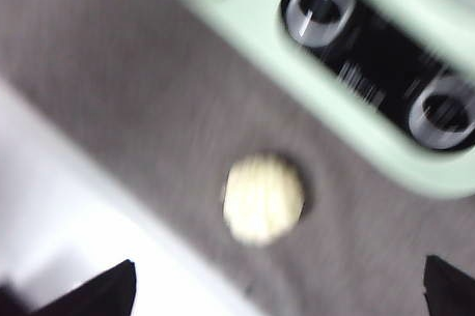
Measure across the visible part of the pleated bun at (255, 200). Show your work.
True span ~ 5.3 cm
Endpoints: (224, 200), (304, 200)
Apparent span = 304 - 224 = 80 px
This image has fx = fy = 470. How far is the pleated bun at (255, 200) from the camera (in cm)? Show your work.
Distance = focal length * true span / apparent span = 470 * 5.3 / 80 = 31.1 cm
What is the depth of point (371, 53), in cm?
25.4
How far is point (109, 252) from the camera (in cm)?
35.5
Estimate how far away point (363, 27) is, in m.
0.25
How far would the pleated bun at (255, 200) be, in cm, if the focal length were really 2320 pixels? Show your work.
Distance = focal length * true span / apparent span = 2320 * 5.3 / 80 = 153.7 cm
